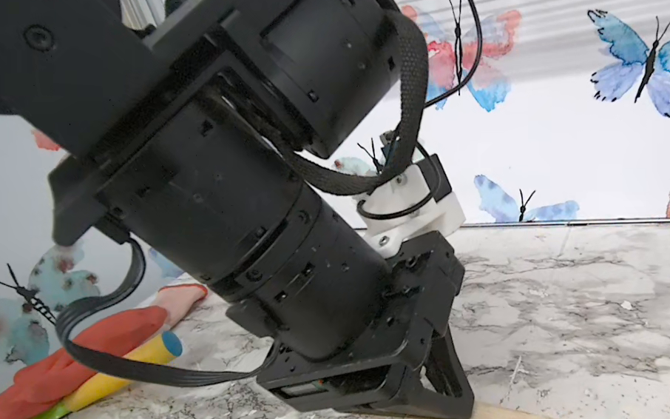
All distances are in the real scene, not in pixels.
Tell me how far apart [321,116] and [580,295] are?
1.028ft

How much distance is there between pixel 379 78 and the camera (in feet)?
0.690

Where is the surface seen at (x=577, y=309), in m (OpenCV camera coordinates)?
(0.205, 0.079, 0.384)

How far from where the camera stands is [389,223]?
0.276 meters

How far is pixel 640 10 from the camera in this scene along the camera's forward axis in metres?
0.452

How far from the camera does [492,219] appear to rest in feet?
2.074

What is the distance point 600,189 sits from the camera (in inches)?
20.96

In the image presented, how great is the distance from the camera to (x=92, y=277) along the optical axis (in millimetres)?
741

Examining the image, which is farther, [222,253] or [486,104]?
[486,104]

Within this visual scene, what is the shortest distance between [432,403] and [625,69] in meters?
0.423

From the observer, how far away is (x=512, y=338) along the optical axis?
0.384 meters

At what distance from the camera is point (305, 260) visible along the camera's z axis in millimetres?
205

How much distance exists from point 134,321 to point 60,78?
47.6 centimetres

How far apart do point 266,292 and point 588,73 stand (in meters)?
0.454

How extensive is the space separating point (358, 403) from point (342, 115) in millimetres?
121

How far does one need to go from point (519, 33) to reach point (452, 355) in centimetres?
40.9

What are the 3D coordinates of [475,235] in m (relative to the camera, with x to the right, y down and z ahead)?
(0.167, 0.028, 0.577)

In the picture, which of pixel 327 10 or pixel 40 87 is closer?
pixel 40 87

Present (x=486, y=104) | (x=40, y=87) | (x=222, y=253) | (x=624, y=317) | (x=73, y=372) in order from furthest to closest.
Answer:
(x=486, y=104)
(x=73, y=372)
(x=624, y=317)
(x=222, y=253)
(x=40, y=87)

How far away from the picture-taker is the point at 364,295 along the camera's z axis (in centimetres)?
22.0

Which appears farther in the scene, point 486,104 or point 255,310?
point 486,104

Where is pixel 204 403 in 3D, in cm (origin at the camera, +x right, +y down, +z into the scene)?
(-10.5, 15.6, 46.6)

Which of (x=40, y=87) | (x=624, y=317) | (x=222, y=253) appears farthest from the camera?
(x=624, y=317)
